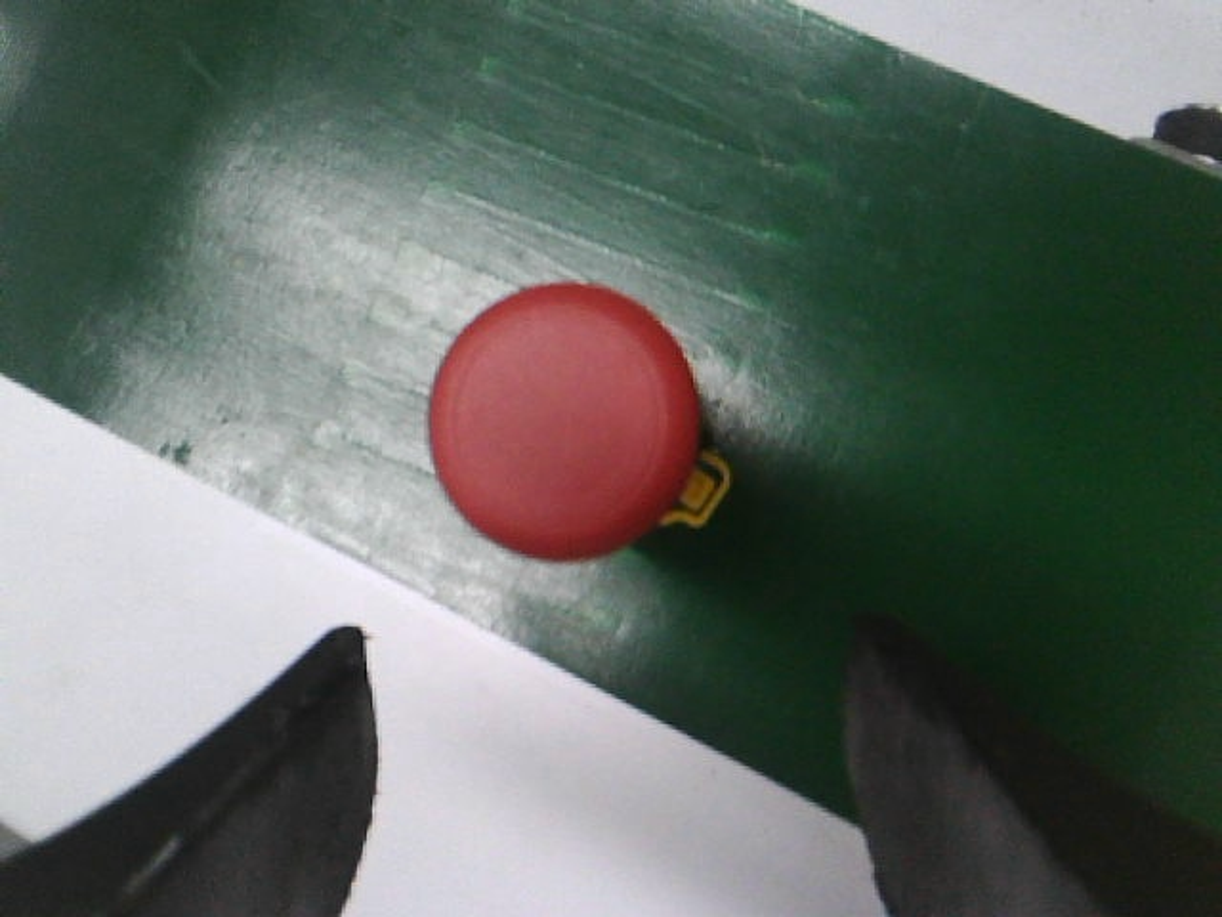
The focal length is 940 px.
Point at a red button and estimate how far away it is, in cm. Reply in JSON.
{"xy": [566, 405], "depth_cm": 10.8}
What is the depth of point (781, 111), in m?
0.199
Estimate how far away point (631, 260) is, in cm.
20.1
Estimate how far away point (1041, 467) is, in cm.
19.2
